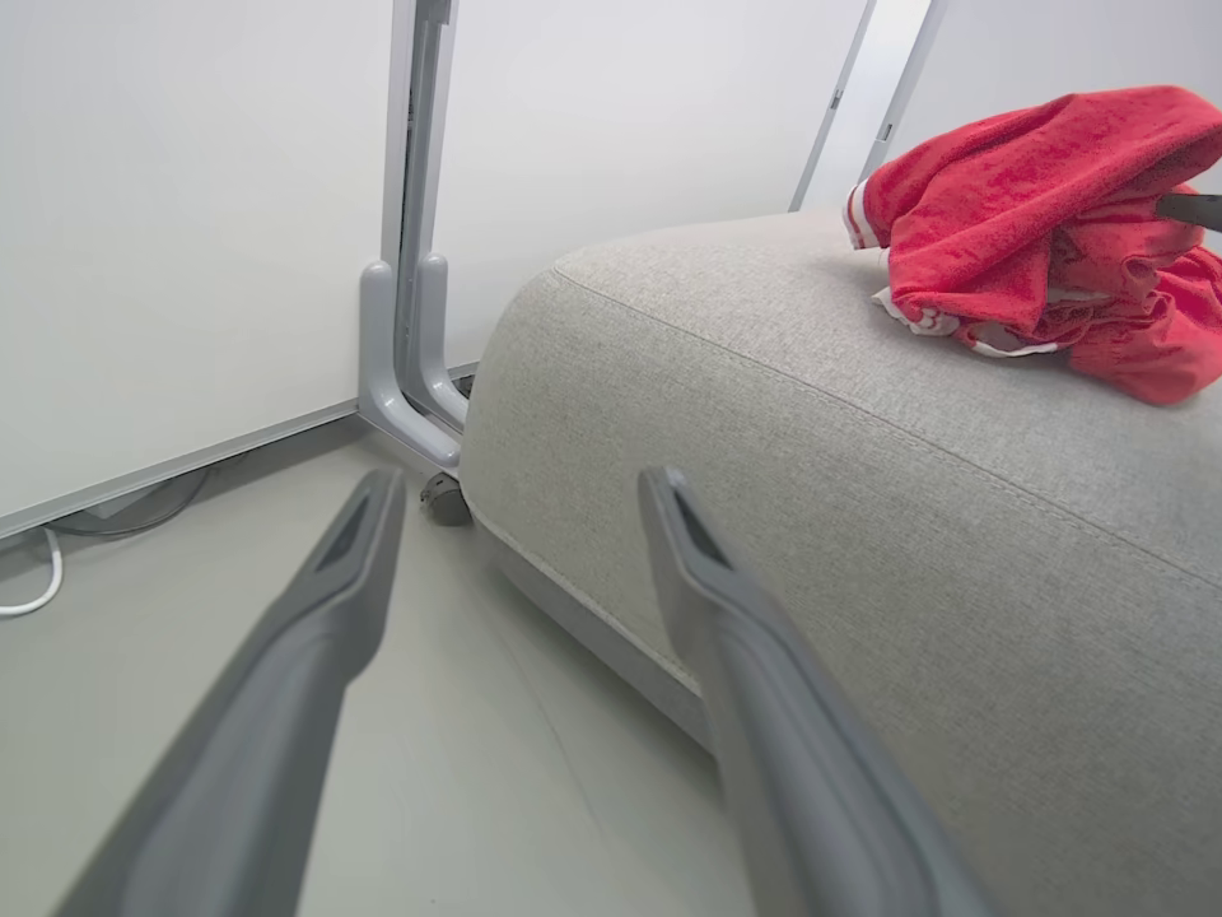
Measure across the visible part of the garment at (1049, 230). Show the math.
Actual size ≈ 14.7 cm
Edge pixels: (1028, 109), (1074, 368)
Size in pixels = √((1074 − 1028)² + (368 − 109)²) = 263 px
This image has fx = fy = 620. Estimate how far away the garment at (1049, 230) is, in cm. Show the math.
Distance from the camera = focal length × actual size / size in pixels = 620 × 14.7 / 263 = 34.7 cm
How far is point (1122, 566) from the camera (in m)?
0.261
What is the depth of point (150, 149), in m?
0.452
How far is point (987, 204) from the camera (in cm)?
34.0
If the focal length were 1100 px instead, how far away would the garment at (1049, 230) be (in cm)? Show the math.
Distance from the camera = focal length × actual size / size in pixels = 1100 × 14.7 / 263 = 61.5 cm
